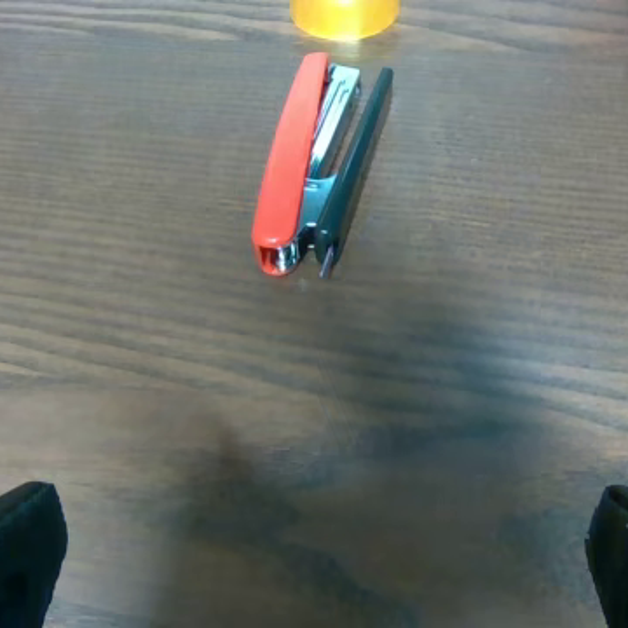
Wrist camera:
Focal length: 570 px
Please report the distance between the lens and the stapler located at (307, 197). Measured from the camera, the stapler located at (307, 197) is 20.4 cm away.
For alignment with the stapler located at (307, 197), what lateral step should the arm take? Taken left-right from the claw, the stapler located at (307, 197) is located 0.5 cm left.
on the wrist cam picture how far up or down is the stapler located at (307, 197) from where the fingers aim The vertical component of the stapler located at (307, 197)'s offset from the gripper axis, in the wrist image, is 2.0 cm up.
